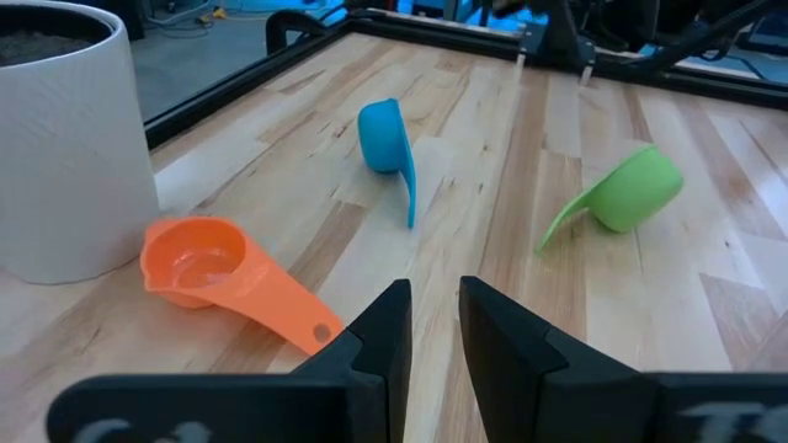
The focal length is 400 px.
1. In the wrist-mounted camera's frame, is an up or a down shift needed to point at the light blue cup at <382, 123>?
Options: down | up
up
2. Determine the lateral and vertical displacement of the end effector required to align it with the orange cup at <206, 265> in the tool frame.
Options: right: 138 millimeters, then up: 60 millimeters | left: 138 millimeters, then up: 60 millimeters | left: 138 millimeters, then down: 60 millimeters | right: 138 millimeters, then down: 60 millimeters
left: 138 millimeters, then down: 60 millimeters
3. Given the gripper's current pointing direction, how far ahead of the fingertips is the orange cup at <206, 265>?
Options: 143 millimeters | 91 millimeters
143 millimeters
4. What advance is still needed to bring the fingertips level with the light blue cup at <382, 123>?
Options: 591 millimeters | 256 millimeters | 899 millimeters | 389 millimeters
256 millimeters
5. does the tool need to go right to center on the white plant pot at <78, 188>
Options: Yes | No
No
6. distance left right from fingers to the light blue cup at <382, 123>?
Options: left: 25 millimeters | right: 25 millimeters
left: 25 millimeters
